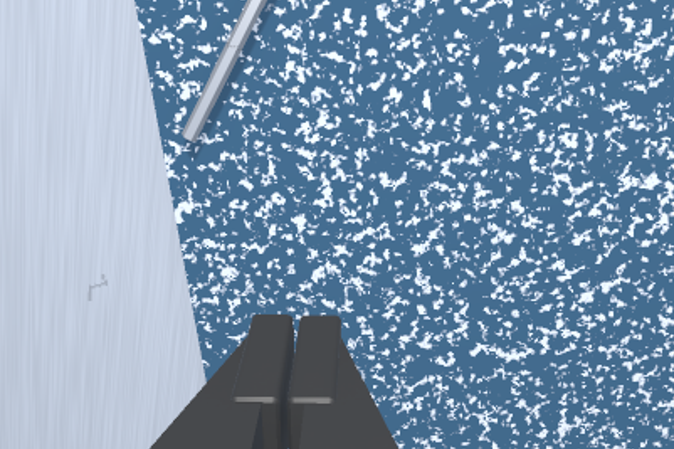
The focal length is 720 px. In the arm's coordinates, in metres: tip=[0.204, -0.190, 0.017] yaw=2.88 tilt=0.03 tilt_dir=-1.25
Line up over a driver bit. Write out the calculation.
Driver bit: at (237, 37)
Where the gripper would land: (318, 242)
Offset right in the picture ≈ -0.015 m
Offset up in the picture ≈ 0.046 m
Picture right, in the arm's axes = (cos(yaw), sin(yaw)) = (cos(2.88), sin(2.88)) = (-0.966, 0.259)
Picture up, in the arm's axes = (-sin(yaw), cos(yaw)) = (-0.259, -0.966)
Move = offset right × picture right + offset up × picture up = -0.015 × (-0.966, 0.259) + 0.046 × (-0.259, -0.966) = (0.003, -0.048) m
New position = tip + move = (0.204, -0.190) + (0.003, -0.048) = (0.207, -0.238) m
Length of the move = √(0.003² + (-0.048)²) = 0.048 m
Lined up before the move (within 0.02 m)? 0.048 ≥ 0.02, so no
